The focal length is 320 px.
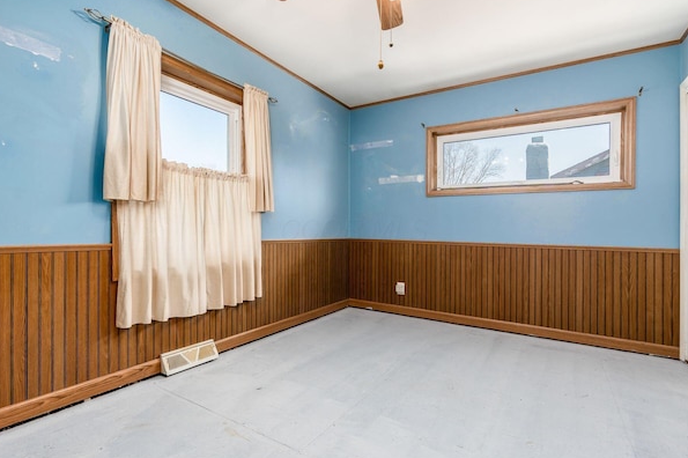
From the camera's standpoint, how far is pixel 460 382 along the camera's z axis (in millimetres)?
2119

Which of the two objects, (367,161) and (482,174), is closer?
(482,174)

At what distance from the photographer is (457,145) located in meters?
3.62

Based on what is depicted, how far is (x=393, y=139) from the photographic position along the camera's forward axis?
393cm

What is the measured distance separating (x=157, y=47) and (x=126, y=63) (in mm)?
263

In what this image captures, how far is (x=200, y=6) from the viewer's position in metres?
2.36

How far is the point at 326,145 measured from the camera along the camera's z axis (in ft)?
12.7

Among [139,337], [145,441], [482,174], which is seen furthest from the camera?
[482,174]

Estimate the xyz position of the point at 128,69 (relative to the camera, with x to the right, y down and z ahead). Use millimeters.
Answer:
(-1313, -975, 2027)

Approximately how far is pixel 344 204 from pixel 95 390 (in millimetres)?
2966

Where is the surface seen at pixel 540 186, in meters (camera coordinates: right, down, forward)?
(1.90, -0.41, 3.06)

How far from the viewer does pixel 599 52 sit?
108 inches

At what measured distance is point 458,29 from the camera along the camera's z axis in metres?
2.52

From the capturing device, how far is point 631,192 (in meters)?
2.68

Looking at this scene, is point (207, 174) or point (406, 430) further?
point (207, 174)

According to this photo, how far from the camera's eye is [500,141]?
11.0ft

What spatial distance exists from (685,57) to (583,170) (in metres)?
1.04

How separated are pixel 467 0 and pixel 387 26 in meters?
0.68

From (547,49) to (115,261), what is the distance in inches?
145

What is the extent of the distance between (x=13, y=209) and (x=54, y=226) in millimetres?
182

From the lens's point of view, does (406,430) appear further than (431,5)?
No

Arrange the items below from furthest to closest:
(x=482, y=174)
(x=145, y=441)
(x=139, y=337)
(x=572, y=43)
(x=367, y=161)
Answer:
(x=367, y=161)
(x=482, y=174)
(x=572, y=43)
(x=139, y=337)
(x=145, y=441)

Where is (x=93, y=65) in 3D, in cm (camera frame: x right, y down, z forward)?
(-148, -97, 196)
